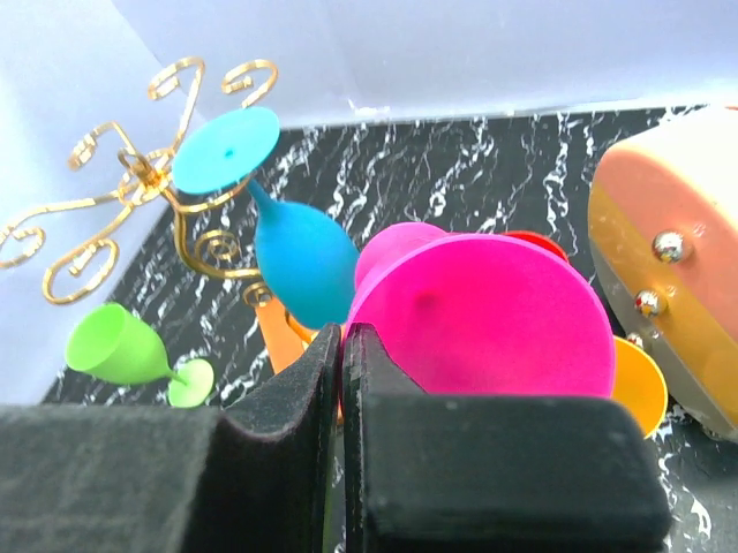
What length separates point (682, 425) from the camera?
0.409 meters

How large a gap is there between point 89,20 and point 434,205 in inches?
26.36

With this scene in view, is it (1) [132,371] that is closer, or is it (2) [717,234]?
(2) [717,234]

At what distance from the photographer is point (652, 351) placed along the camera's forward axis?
0.398m

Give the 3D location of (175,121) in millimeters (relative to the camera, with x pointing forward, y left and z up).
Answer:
(934, 402, 330)

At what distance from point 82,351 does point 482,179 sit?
55.9 centimetres

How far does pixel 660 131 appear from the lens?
305 millimetres

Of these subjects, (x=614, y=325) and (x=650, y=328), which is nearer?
(x=650, y=328)

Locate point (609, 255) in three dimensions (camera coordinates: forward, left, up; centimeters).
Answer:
(40.5, -21.5, 2.3)

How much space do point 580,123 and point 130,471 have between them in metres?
0.727

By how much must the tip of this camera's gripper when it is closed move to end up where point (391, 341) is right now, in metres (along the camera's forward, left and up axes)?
(0.036, -0.017, -0.008)

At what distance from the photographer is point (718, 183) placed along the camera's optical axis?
25.2 cm

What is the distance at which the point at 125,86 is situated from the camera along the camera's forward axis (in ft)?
2.721

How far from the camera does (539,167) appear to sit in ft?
2.054

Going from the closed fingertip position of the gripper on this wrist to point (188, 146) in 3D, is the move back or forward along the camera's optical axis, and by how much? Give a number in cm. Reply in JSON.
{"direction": "forward", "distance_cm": 14.9}

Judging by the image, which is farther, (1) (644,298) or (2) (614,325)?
(2) (614,325)

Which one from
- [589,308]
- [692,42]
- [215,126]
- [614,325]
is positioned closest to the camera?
[589,308]

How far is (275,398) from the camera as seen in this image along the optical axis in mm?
83

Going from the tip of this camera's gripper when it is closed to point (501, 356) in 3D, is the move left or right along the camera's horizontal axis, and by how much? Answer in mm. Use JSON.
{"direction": "right", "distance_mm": 59}

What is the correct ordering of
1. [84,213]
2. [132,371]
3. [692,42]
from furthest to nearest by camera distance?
[84,213] → [692,42] → [132,371]

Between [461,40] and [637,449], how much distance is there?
2.411 ft

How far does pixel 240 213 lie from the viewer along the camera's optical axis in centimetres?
80.5

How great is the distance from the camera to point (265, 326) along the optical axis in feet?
2.028

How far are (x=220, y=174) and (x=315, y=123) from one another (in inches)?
25.50

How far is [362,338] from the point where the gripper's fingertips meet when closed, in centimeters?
2.6

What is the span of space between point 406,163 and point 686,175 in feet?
1.621

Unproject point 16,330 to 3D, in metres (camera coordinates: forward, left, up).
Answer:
(0.718, 0.565, -0.079)
